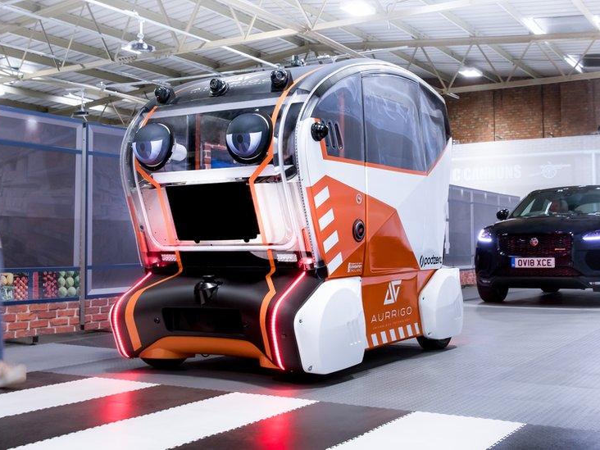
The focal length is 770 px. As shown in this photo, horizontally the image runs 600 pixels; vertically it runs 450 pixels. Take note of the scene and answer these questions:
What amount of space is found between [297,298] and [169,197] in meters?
1.21

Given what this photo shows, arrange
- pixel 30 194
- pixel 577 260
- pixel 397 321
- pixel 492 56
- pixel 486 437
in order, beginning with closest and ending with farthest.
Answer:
1. pixel 486 437
2. pixel 397 321
3. pixel 30 194
4. pixel 577 260
5. pixel 492 56

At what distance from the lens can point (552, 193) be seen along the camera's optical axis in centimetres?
1074

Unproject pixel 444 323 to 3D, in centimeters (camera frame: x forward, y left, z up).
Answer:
(602, -112, -76)

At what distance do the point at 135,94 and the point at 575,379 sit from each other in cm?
2271

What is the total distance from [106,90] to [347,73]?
1873cm

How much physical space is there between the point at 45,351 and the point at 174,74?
58.9 ft

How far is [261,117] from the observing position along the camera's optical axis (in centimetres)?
461

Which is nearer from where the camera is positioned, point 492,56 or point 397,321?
point 397,321

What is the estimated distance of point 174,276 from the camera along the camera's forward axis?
5.18 meters

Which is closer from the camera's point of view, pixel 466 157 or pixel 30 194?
pixel 30 194

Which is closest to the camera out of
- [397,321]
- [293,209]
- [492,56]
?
[293,209]

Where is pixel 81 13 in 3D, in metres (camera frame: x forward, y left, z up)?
(16.49, 4.68, 4.53)

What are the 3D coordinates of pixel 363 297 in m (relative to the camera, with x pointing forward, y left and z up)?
(5.05, -0.41, -0.48)

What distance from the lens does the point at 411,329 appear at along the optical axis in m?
5.68

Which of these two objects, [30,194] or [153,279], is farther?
[30,194]

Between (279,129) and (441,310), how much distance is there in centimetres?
224

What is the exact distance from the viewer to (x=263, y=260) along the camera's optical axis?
4852mm

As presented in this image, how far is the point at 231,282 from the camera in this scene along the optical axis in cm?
484

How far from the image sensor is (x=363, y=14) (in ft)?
55.8

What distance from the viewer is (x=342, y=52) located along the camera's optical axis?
20087 mm

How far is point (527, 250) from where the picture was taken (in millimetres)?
9697

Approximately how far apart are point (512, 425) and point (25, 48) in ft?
59.8
